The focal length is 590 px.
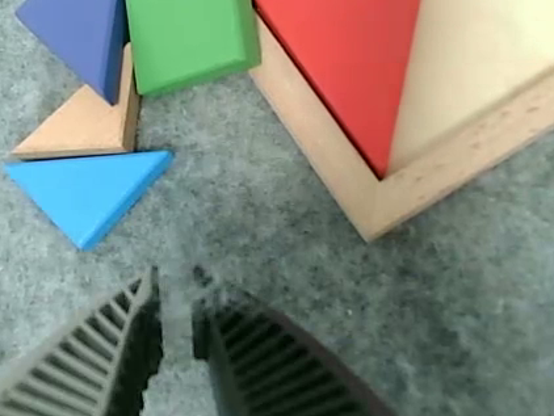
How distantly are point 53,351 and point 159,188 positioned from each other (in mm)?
68

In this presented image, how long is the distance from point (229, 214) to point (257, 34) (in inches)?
1.87

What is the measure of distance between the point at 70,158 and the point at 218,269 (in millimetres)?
52

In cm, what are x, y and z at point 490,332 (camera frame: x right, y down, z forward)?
(4.8, 2.8, 14.3)

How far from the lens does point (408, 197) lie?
0.14 metres

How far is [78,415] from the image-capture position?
8.6 cm

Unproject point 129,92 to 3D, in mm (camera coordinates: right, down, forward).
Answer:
(-41, -32, 160)

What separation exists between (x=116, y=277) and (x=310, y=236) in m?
0.05

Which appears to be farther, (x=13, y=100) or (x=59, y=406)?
(x=13, y=100)

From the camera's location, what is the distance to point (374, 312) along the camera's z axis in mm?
147

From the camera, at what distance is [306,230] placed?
0.15m

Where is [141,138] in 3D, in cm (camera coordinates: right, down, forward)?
(-3.8, -2.0, 16.5)

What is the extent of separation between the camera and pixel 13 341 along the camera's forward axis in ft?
0.52

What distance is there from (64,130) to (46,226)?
0.092 feet

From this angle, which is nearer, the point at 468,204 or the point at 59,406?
the point at 59,406

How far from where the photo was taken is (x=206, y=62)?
15.2 cm

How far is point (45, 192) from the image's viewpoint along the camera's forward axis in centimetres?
15.7

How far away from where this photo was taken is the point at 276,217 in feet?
0.51

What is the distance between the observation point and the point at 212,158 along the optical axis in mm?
161

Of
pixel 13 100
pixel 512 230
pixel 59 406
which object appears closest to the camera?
pixel 59 406

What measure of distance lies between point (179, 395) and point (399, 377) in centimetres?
5.4

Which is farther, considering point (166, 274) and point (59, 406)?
point (166, 274)

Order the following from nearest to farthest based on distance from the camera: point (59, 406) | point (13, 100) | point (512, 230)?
point (59, 406)
point (512, 230)
point (13, 100)
